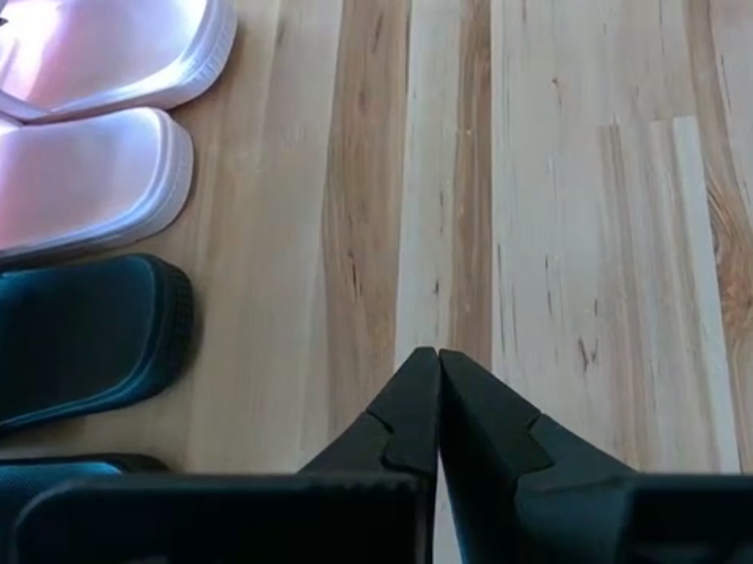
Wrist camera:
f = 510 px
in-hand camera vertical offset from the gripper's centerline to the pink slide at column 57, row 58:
Up: 3 in
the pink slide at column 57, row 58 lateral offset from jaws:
Left: 9 in
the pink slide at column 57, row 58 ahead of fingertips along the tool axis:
11 in
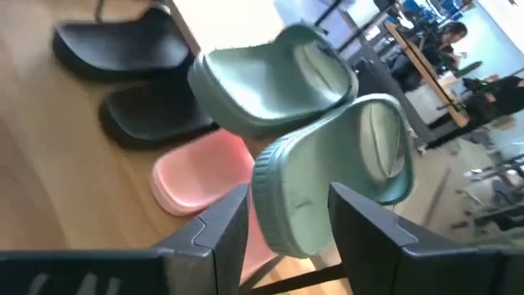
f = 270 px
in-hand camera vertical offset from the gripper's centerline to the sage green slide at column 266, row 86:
Up: 1 in
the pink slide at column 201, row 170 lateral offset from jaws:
Left: 4 in
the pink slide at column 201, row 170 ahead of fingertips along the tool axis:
8 in
